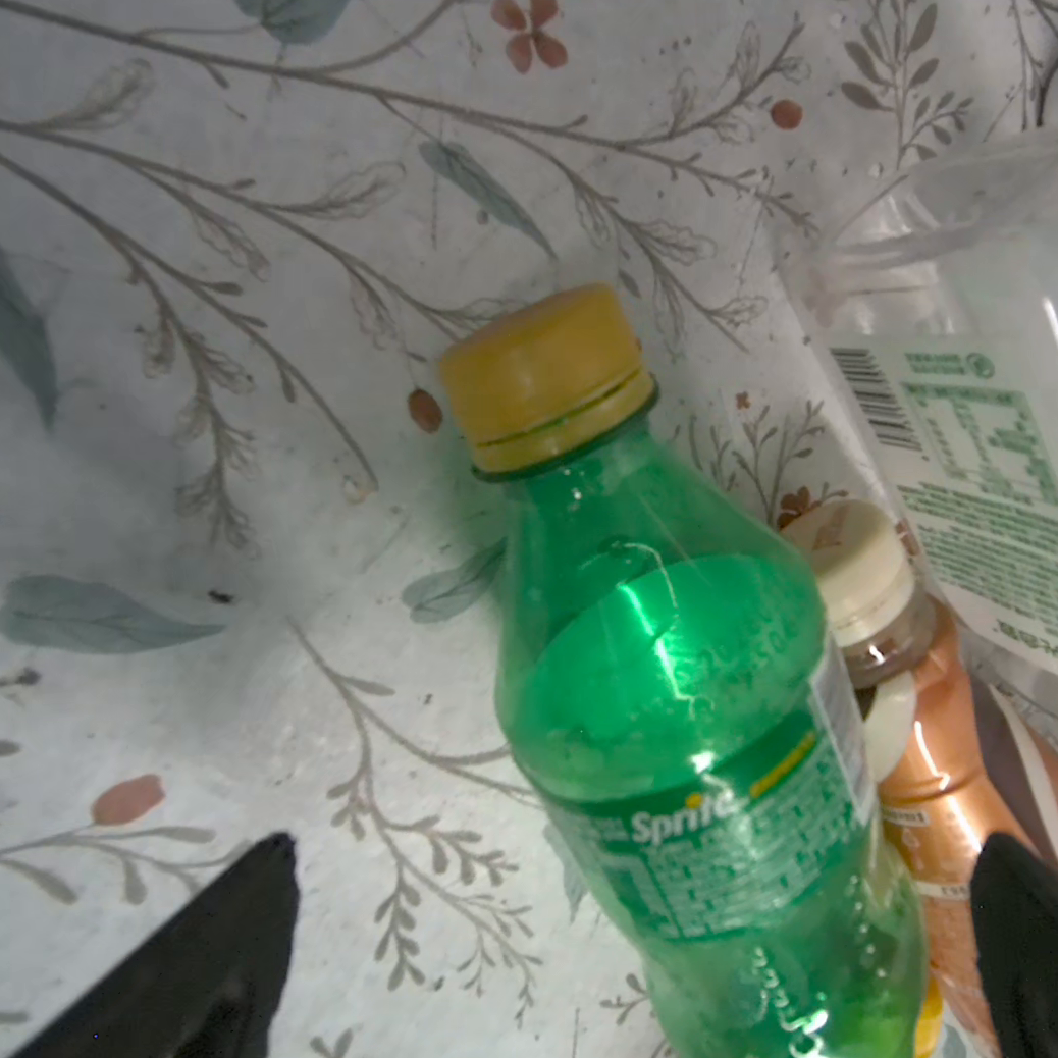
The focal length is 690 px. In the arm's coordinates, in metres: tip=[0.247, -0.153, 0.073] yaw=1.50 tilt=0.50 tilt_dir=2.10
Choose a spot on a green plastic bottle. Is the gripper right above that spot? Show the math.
Green plastic bottle: pixel (674, 702)
Going straight down, the gripper lands at: (591, 826)
Error right in the image ≈ 0.011 m
Error up in the image ≈ 0.020 m
Image right, in the arm's axes = (cos(yaw), sin(yaw)) = (cos(1.50), sin(1.50)) = (0.071, 0.997)
Image up, in the arm's axes = (-sin(yaw), cos(yaw)) = (-0.997, 0.071)
Move = error right × image right + error up × image up = 0.011 × (0.071, 0.997) + 0.020 × (-0.997, 0.071) = (-0.019, 0.012) m
Target = tip + move = (0.247, -0.153) + (-0.019, 0.012) = (0.228, -0.141) m
Distance to move = √((-0.019)² + 0.012²) = 0.022 m
Lined up (within 0.02 m)? 0.022 ≥ 0.02, so no
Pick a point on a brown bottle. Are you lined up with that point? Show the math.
Brown bottle: pixel (972, 775)
Going straight down, the gripper lands at: (591, 826)
Error right in the image ≈ 0.092 m
Error up in the image ≈ -0.020 m, after correcting for the viewing angle (in raw pixels, the point is above the landing spot)
Image right, in the arm's axes = (cos(yaw), sin(yaw)) = (cos(1.50), sin(1.50)) = (0.071, 0.997)
Image up, in the arm's axes = (-sin(yaw), cos(yaw)) = (-0.997, 0.071)
Move = error right × image right + error up × image up = 0.092 × (0.071, 0.997) + (-0.020) × (-0.997, 0.071) = (0.026, 0.090) m
Target = tip + move = (0.247, -0.153) + (0.026, 0.090) = (0.273, -0.063) m
Distance to move = √(0.026² + 0.090²) = 0.094 m
Lined up (within 0.02 m)? 0.094 ≥ 0.02, so no
